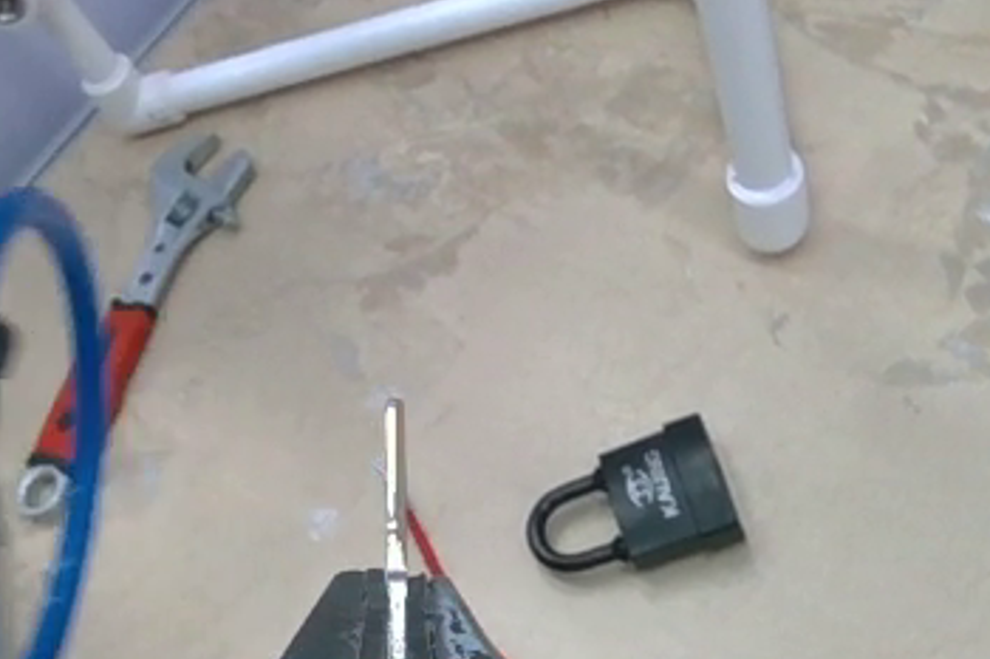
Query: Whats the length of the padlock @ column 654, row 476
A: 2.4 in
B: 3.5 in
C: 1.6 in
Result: B
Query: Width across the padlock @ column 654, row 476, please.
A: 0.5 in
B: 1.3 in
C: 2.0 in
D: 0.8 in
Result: C
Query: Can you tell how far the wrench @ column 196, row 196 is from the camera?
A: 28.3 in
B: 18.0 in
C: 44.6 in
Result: A
